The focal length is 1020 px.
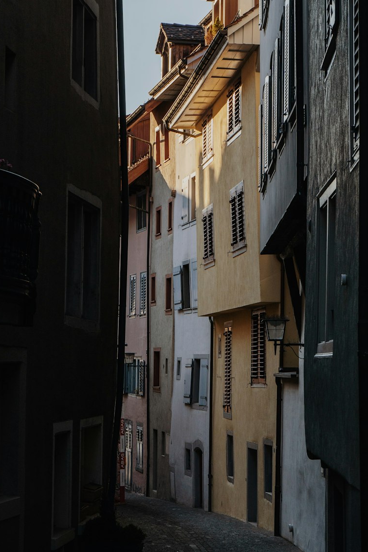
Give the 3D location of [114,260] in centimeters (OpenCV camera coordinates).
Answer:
(-112, -24, 1638)

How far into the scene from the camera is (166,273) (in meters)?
38.8

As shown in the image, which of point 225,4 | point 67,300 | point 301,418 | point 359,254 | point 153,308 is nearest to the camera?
point 359,254

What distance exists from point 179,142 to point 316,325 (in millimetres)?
26798

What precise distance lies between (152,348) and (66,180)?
27.1 meters

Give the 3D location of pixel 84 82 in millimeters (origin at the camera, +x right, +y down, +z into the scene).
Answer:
(-1507, -2949, 15528)

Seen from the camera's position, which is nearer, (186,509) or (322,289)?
(322,289)

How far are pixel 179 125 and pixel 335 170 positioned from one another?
23.6m

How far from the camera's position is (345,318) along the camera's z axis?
312 inches

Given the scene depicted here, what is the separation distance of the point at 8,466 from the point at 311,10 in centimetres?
618

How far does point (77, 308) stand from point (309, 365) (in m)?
4.71

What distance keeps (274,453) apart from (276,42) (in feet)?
34.2

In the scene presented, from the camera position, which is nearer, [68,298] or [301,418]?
[68,298]

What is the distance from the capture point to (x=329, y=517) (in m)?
10.3

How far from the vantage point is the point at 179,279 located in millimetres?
35569

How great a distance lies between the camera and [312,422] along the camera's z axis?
10608 mm

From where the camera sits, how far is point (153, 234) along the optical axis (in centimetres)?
4097

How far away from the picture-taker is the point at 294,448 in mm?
20128

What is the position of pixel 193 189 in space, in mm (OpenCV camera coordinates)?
(303, -2915, 34260)

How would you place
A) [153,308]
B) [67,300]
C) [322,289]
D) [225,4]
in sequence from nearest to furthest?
[322,289]
[67,300]
[225,4]
[153,308]

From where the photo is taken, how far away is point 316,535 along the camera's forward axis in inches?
697

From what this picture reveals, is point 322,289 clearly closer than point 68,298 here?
Yes

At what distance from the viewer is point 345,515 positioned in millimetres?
8652
